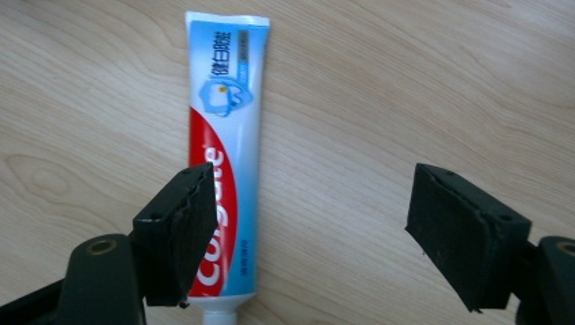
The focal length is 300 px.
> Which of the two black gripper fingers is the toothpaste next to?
The left one
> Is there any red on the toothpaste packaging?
Yes, there is.
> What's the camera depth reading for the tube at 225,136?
16.7 centimeters
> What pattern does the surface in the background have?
A light wood grain
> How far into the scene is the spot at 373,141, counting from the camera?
20.3 centimeters
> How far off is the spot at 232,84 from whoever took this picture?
18.1 centimeters
